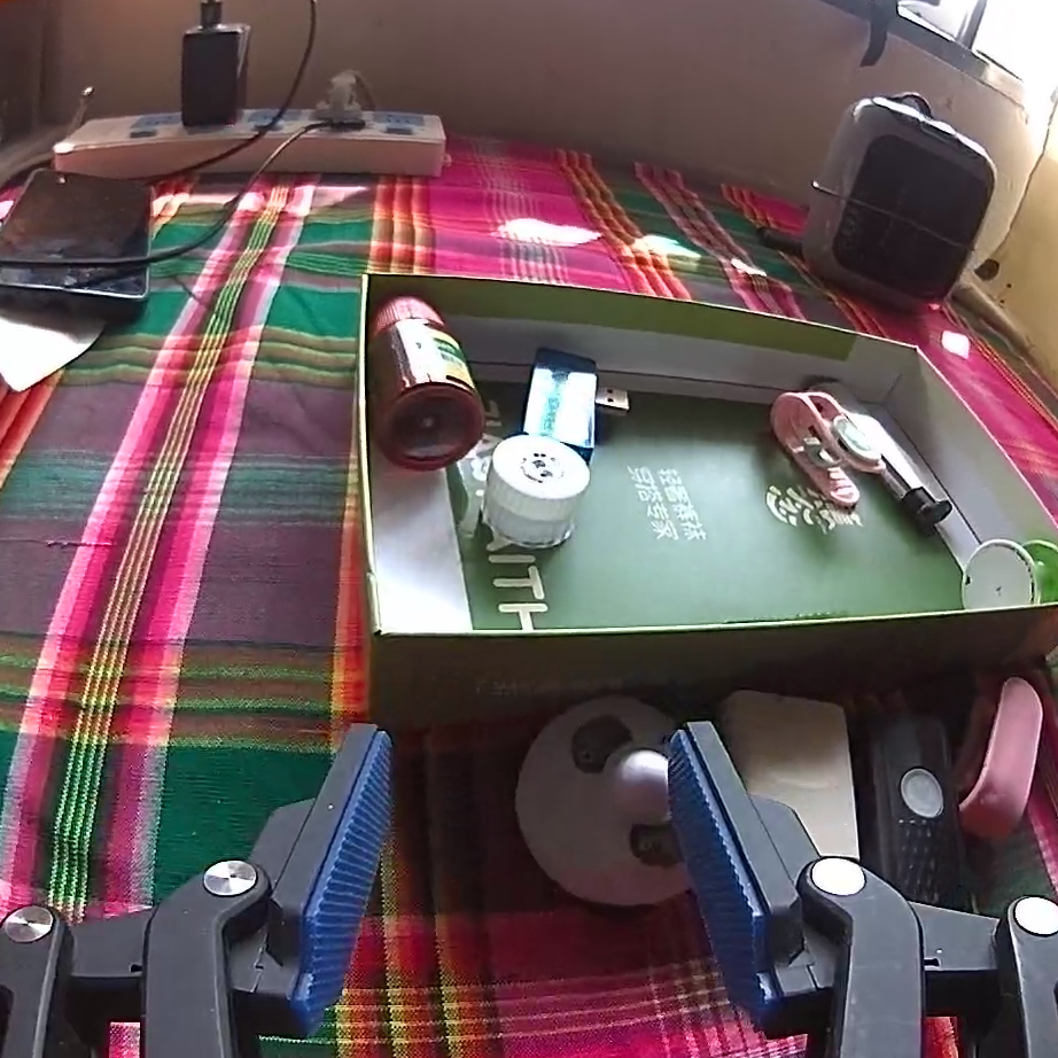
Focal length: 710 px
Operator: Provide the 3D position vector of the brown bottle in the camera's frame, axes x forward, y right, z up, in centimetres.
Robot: [18.5, -2.8, 5.0]
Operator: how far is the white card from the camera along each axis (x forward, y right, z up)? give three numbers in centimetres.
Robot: [14.4, 6.0, -4.4]
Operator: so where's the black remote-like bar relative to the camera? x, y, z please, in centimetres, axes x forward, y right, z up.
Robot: [13.6, 8.8, -5.8]
